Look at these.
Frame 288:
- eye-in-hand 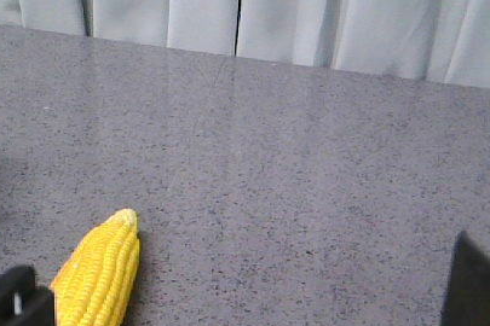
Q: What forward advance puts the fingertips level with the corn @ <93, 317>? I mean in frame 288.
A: 7.0 inches.
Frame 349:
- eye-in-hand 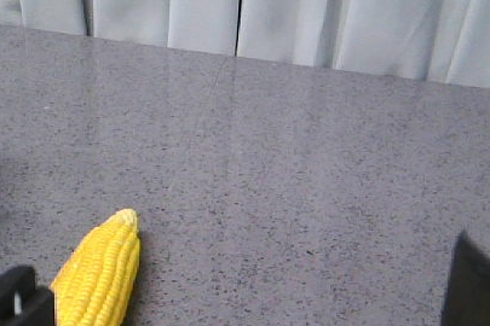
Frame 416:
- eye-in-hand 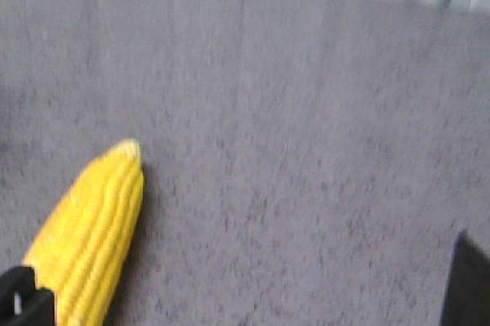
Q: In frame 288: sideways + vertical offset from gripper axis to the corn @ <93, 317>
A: Left 3.3 inches, then down 5.5 inches.
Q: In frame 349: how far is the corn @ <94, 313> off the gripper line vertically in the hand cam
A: Down 5.4 inches.
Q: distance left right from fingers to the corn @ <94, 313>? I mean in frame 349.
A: Left 3.3 inches.
